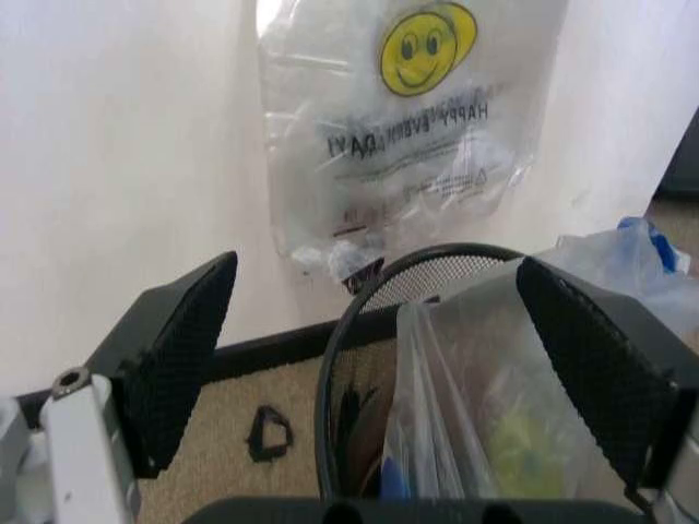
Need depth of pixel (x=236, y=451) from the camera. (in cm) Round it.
The camera is 48 cm from pixel (x=236, y=451).
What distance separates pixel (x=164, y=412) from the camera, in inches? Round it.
Looks like 3 in.
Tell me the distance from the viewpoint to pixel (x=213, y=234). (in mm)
Around 427 mm.
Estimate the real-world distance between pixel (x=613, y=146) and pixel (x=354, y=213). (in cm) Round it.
I'd say 44 cm.
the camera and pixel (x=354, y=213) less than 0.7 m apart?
Yes
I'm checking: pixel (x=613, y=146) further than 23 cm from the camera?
Yes
